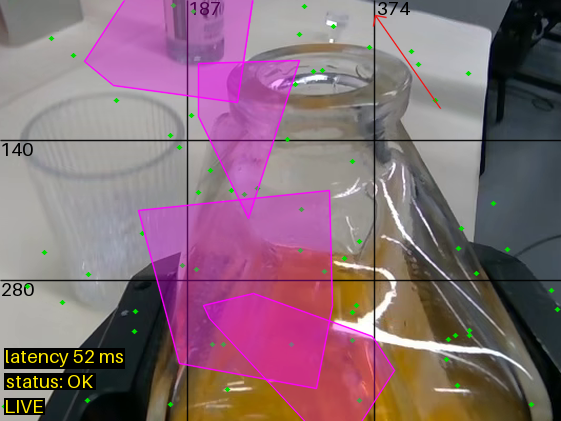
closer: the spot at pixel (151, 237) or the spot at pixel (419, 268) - the spot at pixel (419, 268)
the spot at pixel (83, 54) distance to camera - 43.5 centimeters
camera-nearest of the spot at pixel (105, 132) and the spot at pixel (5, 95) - the spot at pixel (105, 132)
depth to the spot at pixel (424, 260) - 6.7 centimeters
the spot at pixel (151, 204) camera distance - 18.3 centimeters
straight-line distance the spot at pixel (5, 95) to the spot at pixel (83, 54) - 10.2 centimeters
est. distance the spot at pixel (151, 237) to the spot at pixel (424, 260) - 15.5 centimeters
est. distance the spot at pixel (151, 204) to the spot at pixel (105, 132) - 5.6 centimeters
